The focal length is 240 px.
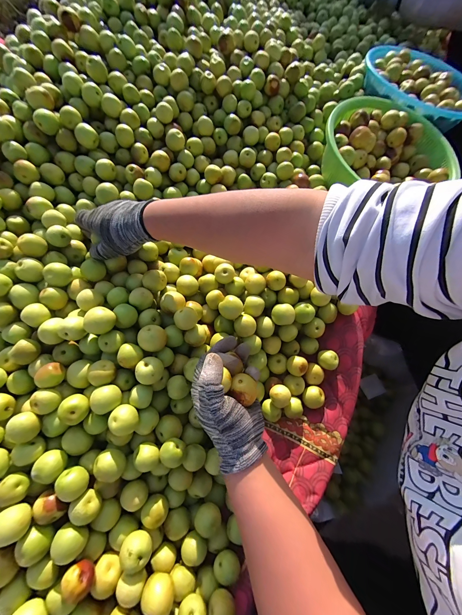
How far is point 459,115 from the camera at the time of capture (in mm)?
496

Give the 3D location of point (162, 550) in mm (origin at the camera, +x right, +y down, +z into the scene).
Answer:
(-86, 307, 302)

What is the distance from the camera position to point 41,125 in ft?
1.29

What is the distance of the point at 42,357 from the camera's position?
32.3 cm

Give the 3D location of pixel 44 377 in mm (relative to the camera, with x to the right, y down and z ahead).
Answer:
(-233, 87, 299)

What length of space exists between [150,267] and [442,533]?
452 millimetres

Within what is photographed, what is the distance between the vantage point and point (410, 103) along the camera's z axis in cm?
49.8

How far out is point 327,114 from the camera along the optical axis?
0.56 m

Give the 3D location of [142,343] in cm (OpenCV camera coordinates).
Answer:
(-11.8, 4.7, 31.7)

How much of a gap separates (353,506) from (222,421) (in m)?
0.55

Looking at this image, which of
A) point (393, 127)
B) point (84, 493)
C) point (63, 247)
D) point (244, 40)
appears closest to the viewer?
point (84, 493)

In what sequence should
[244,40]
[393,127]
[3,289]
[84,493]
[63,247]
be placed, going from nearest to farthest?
[84,493], [3,289], [63,247], [393,127], [244,40]

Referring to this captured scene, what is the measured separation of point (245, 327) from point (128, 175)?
0.35 meters

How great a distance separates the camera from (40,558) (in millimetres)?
256

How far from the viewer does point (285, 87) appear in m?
0.54

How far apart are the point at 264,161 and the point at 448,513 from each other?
592mm

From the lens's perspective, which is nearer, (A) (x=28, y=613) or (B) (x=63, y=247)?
(A) (x=28, y=613)

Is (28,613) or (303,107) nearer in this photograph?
(28,613)

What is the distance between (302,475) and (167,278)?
0.37m

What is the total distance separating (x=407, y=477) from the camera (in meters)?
0.24

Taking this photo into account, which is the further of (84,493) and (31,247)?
(31,247)

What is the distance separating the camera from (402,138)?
0.47 m

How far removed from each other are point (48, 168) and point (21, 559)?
1.750ft
